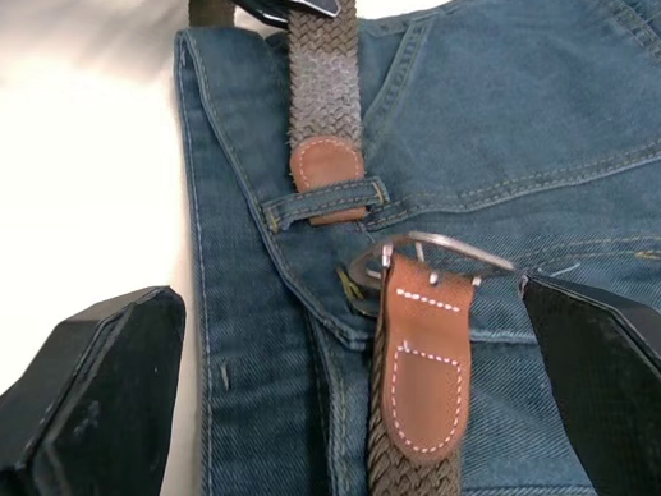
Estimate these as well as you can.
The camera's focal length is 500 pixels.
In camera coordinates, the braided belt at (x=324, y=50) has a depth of 0.221 metres.
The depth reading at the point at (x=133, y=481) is 0.069 metres.
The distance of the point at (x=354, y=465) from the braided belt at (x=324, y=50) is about 0.170 metres.
